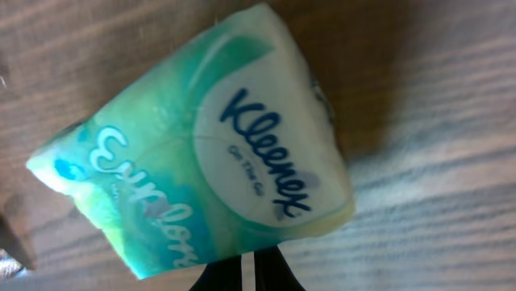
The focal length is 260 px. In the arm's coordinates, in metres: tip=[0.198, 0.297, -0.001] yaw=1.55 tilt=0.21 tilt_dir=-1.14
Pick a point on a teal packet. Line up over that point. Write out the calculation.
Teal packet: at (199, 170)
Where the gripper would land: (259, 224)
Error right in the picture ≈ -0.010 m
Error up in the picture ≈ 0.041 m
Picture right, in the arm's axes = (cos(yaw), sin(yaw)) = (cos(1.55), sin(1.55)) = (0.021, 1.000)
Picture up, in the arm's axes = (-sin(yaw), cos(yaw)) = (-1.000, 0.021)
Move = error right × picture right + error up × picture up = -0.010 × (0.021, 1.000) + 0.041 × (-1.000, 0.021) = (-0.041, -0.009) m
New position = tip + move = (0.198, 0.297) + (-0.041, -0.009) = (0.157, 0.288) m
Length of the move = √((-0.041)² + (-0.009)²) = 0.042 m
Lined up to begin with (within 0.02 m)? 0.042 ≥ 0.02, so no
